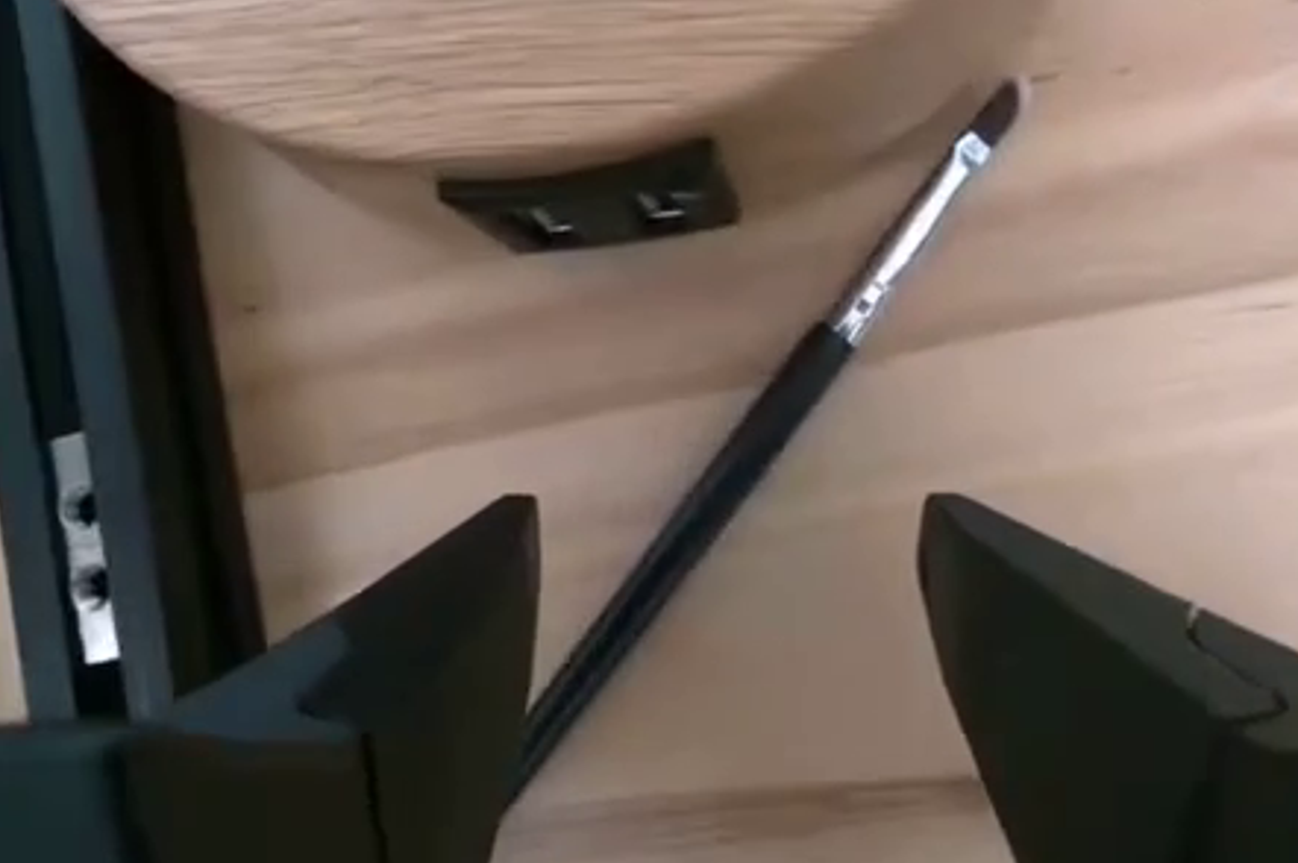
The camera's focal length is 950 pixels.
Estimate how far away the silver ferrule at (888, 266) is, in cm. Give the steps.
True span: about 3.1 cm
Opposite edges: (840, 337), (979, 136)
Span in pixels = sqrt((979 - 840)^2 + (337 - 136)^2) = 244 px
Depth = focal length * true span / span in pixels = 950 * 3.1 / 244 = 12.1 cm
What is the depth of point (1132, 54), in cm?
12.0
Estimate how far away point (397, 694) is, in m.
0.06
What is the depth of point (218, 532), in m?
0.13
